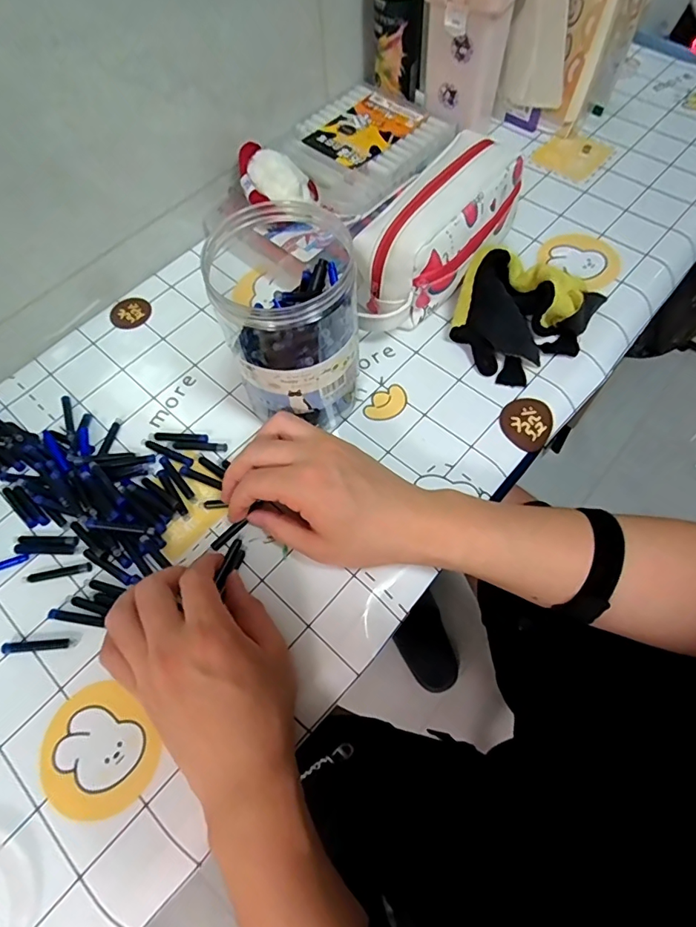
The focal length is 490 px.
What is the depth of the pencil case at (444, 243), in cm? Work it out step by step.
Edge pixels: (358, 315), (520, 155)
Physical span ≈ 20.9 cm
Span in the image = sqrt((520 - 358)^2 + (315 - 155)^2) = 228 px
Distance from the camera = focal length * physical span / span in the image = 490 * 20.9 / 228 = 44.9 cm
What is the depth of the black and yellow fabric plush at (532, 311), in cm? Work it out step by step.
Edge pixels: (460, 289), (578, 352)
Physical span ≈ 12.1 cm
Span in the image = sqrt((578 - 460)^2 + (352 - 289)^2) = 134 px
Distance from the camera = focal length * physical span / span in the image = 490 * 12.1 / 134 = 44.2 cm
